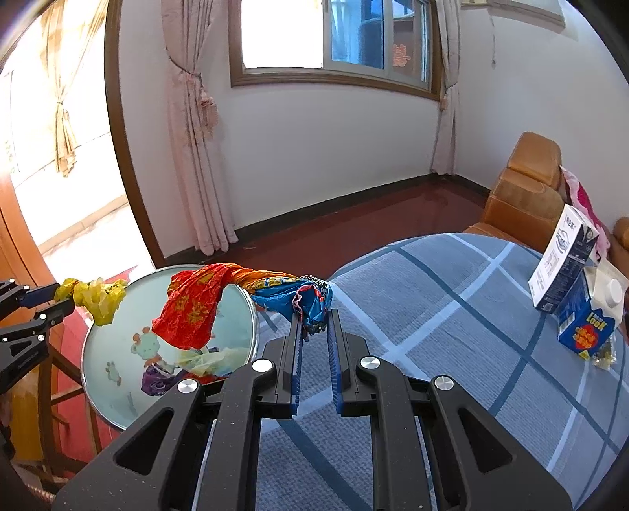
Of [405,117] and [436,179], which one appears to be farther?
[436,179]

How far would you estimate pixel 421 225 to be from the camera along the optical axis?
1.572 meters

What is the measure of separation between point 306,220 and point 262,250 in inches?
14.85

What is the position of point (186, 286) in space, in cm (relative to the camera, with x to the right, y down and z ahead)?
(-8.6, 2.0, 15.2)

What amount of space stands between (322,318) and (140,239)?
1887 millimetres

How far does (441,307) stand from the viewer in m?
0.220

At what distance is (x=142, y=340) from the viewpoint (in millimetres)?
280

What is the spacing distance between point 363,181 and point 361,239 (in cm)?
50.9

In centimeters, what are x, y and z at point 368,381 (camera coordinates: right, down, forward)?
(1.9, 4.0, 7.0)

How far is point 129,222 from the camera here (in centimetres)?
172.8

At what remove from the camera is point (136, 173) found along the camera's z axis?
80.7 centimetres

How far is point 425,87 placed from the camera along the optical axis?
62.93 inches

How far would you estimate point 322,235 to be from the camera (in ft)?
4.772

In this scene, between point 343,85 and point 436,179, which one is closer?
point 343,85

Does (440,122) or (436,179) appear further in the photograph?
(436,179)

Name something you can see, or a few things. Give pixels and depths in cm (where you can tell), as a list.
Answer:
- brown sofa (523, 193)
- blue checked cloth (452, 334): 19.5 cm
- basin (118, 350): 23.0 cm

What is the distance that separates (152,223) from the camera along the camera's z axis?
3.180 feet

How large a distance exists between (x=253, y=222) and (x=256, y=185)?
8.55 inches
